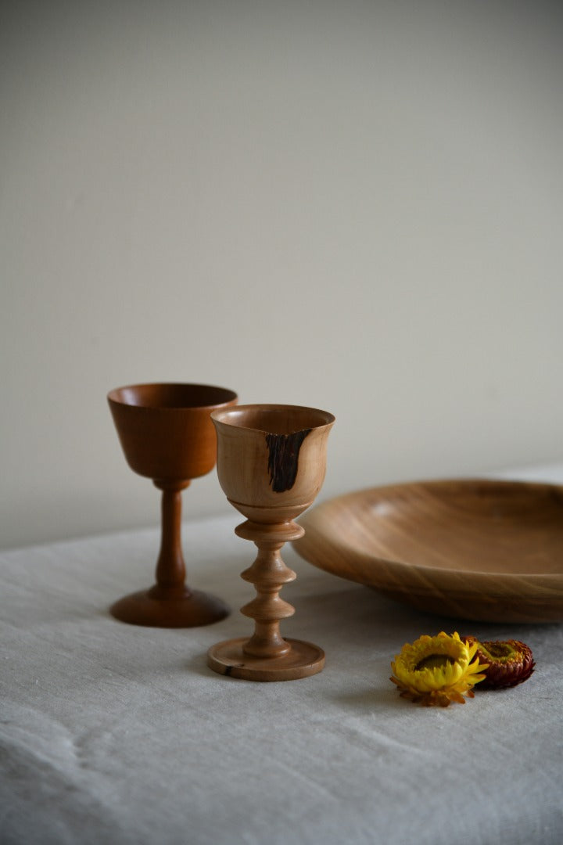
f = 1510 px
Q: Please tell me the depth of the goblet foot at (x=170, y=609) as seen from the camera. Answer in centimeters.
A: 73.4 centimeters
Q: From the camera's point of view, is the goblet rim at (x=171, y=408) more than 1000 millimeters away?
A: no
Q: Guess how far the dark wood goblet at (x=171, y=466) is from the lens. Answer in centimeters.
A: 71.3 centimeters
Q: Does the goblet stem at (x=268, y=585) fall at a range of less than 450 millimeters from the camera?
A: no
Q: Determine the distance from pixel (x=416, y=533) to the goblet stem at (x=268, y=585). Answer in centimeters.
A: 17.0 centimeters
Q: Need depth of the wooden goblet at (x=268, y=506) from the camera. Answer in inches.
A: 25.3 inches
